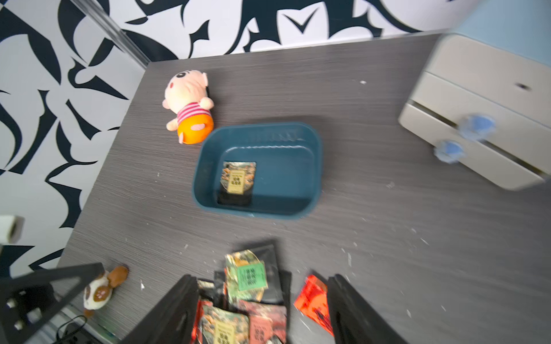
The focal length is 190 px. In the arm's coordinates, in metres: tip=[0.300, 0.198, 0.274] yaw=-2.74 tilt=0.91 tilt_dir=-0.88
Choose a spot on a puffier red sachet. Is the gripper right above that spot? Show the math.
Puffier red sachet: pixel (310, 302)
Spot straight below the gripper: (323, 265)
Offset right in the picture ≈ -0.023 m
Offset up in the picture ≈ -0.050 m
Picture right, in the arm's axes = (cos(yaw), sin(yaw)) = (cos(-2.74), sin(-2.74)) = (-0.920, -0.391)
Picture up, in the arm's axes = (-sin(yaw), cos(yaw)) = (0.391, -0.920)
Move = offset right × picture right + offset up × picture up = -0.023 × (-0.920, -0.391) + (-0.050) × (0.391, -0.920) = (0.002, 0.055) m
Goal = tip + move = (0.300, 0.198) + (0.002, 0.055) = (0.302, 0.253) m
Length of the move = √(0.002² + 0.055²) = 0.055 m
Lined up (within 0.02 m)? 0.055 ≥ 0.02, so no
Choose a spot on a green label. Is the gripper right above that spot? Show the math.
Green label: pixel (251, 274)
Spot straight below the gripper: (323, 265)
Offset right in the picture ≈ -0.117 m
Offset up in the picture ≈ -0.014 m
Picture right, in the arm's axes = (cos(yaw), sin(yaw)) = (cos(-2.74), sin(-2.74)) = (-0.920, -0.391)
Picture up, in the arm's axes = (-sin(yaw), cos(yaw)) = (0.391, -0.920)
Move = offset right × picture right + offset up × picture up = -0.117 × (-0.920, -0.391) + (-0.014) × (0.391, -0.920) = (0.102, 0.059) m
Goal = tip + move = (0.300, 0.198) + (0.102, 0.059) = (0.402, 0.257) m
Length of the move = √(0.102² + 0.059²) = 0.118 m
Lined up (within 0.02 m)? 0.118 ≥ 0.02, so no
